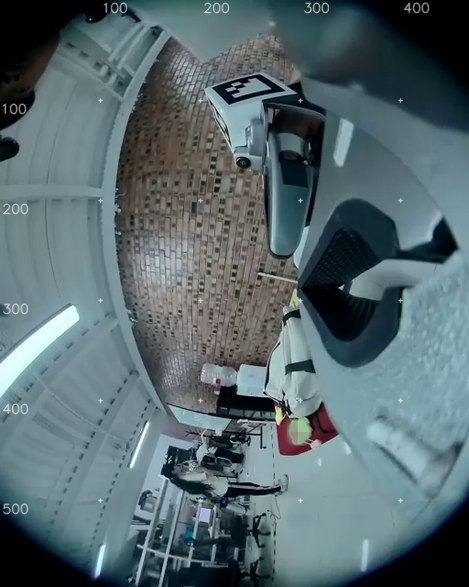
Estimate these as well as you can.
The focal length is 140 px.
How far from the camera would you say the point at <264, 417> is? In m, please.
~1.72 m
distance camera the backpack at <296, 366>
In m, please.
~0.32 m
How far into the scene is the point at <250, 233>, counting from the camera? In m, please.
~1.10 m
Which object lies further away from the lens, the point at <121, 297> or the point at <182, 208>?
the point at <121, 297>
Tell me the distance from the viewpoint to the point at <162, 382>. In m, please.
~2.23 m
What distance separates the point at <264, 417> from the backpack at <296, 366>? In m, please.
~2.30 m
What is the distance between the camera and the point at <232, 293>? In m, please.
~1.34 m
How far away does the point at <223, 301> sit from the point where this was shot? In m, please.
~1.39 m
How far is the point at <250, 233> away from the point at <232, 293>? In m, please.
~0.58 m
